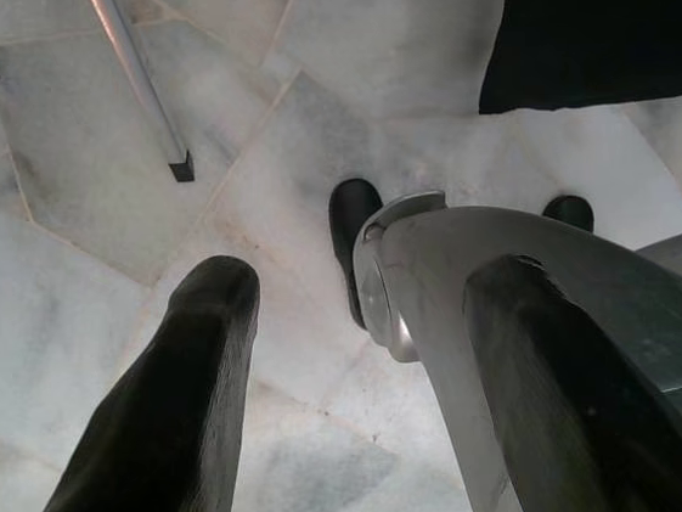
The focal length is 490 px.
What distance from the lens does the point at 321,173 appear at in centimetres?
59.2

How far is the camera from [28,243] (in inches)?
22.86

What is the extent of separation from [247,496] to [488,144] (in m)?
0.56

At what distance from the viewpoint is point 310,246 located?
1.984 ft

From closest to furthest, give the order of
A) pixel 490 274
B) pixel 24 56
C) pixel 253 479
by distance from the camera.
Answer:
pixel 490 274 < pixel 24 56 < pixel 253 479

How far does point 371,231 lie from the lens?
33.0 cm

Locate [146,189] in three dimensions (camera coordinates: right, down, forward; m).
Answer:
(-0.233, -0.080, 0.579)

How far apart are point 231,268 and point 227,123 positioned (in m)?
0.52

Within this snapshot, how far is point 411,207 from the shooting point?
0.36m

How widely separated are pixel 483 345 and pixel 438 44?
556 mm

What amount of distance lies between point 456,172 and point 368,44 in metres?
0.18

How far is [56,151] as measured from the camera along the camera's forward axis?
1.856ft

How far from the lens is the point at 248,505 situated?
2.147 feet

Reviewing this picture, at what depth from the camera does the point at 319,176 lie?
0.59 meters

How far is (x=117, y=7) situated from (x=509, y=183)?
0.46 metres

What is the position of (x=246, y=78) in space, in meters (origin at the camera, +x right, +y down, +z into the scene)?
(-0.111, -0.207, 0.569)

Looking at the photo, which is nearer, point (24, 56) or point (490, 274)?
point (490, 274)

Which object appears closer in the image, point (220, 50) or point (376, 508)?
point (220, 50)

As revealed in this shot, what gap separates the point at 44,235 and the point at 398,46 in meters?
0.48

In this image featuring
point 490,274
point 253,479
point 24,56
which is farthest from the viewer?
point 253,479

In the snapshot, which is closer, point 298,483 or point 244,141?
point 244,141

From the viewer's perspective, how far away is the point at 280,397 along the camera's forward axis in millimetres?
632

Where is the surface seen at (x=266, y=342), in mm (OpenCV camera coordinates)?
(-94, 111, 620)
